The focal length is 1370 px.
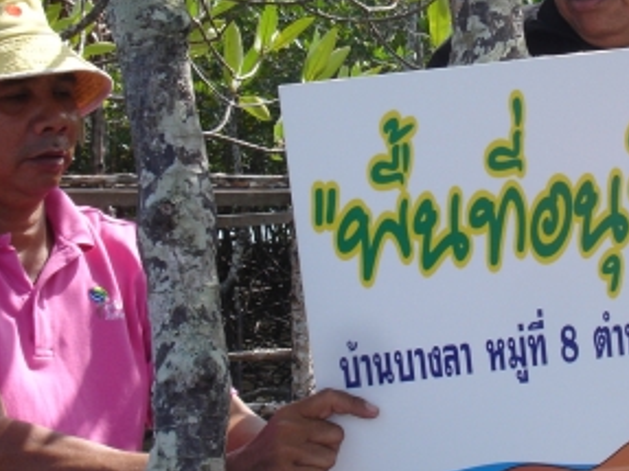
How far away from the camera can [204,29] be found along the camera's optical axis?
12.2ft

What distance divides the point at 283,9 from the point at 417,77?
18.7ft

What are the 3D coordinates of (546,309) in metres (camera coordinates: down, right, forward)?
(0.11, 0.33, 1.95)

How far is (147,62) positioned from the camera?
5.28 feet

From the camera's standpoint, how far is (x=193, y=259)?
1606 mm

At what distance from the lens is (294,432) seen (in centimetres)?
188

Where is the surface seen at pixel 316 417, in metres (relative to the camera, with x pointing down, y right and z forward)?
(0.25, 0.00, 1.89)

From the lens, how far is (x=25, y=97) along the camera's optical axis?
2.40 metres

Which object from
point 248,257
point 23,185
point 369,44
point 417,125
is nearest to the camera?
point 417,125

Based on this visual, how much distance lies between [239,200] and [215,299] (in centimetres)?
303

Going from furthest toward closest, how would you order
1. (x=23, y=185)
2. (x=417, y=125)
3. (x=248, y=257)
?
(x=248, y=257)
(x=23, y=185)
(x=417, y=125)

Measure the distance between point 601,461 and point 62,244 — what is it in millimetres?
1013

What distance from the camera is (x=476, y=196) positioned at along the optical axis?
1918mm

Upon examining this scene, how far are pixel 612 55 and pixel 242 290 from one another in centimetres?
790

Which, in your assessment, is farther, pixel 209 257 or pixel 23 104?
pixel 23 104

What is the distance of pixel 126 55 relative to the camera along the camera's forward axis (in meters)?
1.61

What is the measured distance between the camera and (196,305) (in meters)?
1.61

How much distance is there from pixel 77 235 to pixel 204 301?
2.90 ft

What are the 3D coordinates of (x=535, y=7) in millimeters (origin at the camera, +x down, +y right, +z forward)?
(-415, 401, 2466)

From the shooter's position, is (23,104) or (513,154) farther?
(23,104)

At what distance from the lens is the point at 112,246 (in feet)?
8.22

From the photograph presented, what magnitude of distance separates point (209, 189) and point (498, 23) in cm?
48

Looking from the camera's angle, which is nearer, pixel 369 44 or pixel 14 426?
pixel 14 426
